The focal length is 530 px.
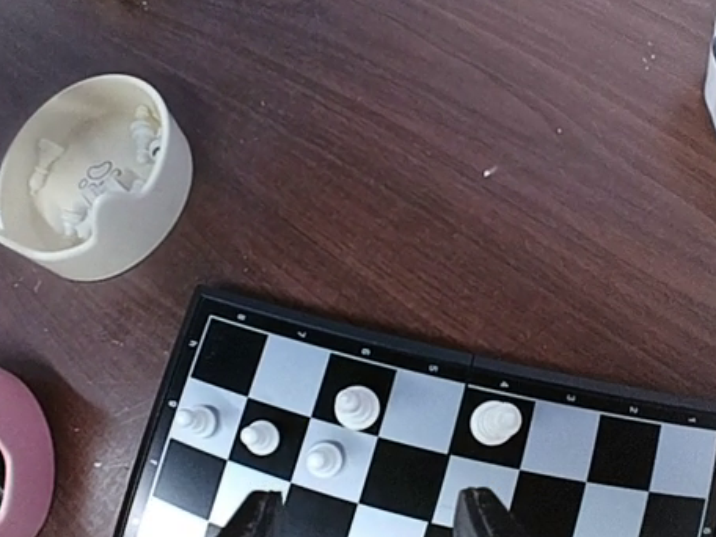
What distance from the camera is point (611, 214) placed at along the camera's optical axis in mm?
267

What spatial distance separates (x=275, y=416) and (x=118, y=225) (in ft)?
0.418

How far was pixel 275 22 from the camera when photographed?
345 mm

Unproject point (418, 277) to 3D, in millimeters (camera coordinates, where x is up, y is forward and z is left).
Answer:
(-4, 269, -31)

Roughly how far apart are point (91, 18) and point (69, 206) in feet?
0.650

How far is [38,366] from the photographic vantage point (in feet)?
0.908

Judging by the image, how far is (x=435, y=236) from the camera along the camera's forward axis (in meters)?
0.276

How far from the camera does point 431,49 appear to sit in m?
0.319

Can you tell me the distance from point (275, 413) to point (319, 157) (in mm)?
146

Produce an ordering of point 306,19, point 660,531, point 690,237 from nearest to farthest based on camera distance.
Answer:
point 660,531 < point 690,237 < point 306,19

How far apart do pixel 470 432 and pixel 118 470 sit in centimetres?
18.2

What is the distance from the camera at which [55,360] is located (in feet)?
0.910

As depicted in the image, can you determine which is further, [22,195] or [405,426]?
[22,195]

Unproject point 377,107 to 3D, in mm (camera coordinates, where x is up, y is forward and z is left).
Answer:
(96, 308, -12)

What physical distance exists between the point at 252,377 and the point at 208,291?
51mm

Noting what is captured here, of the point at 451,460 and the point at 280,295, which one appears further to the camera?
the point at 280,295

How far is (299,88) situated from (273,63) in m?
0.030

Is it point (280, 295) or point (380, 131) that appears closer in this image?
point (280, 295)

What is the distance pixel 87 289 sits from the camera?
0.953 feet

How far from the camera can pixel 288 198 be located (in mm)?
294

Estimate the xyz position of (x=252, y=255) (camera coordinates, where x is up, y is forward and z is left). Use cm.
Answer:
(0.7, 28.5, 5.7)

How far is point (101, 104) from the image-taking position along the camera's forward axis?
31.7 cm

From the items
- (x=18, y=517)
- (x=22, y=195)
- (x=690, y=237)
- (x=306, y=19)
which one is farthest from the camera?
(x=306, y=19)
